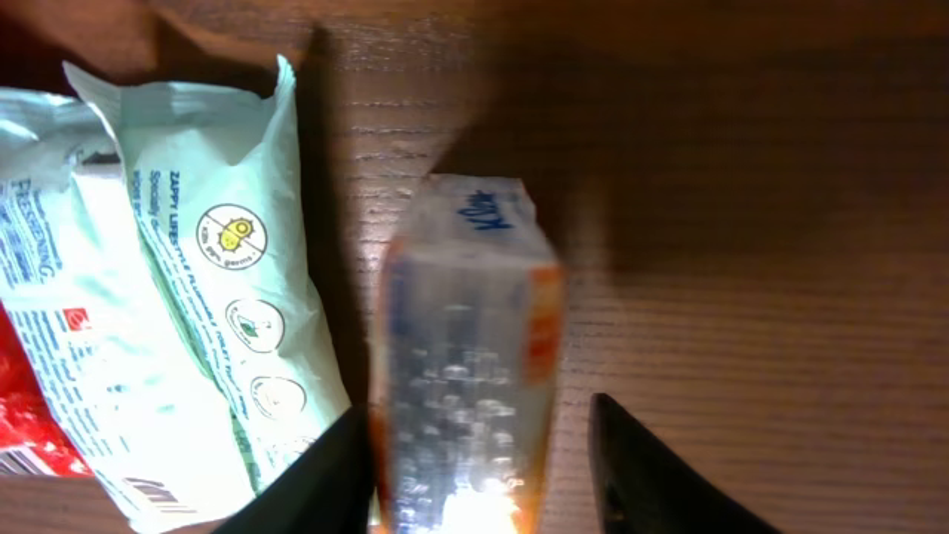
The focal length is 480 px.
### Tell me the horizontal and vertical moves to align the end effector with the barcode at pixel (x=166, y=503). Give it in centimetres.
left 8 and down 4

### Of the wipes packet at pixel (x=205, y=138) and the red snack bag at pixel (x=37, y=451), which is nearer to your fingertips?
wipes packet

### Give me the range from the camera to the barcode at pixel (x=166, y=503). Give it in centimetres. Leave out the unit.
13

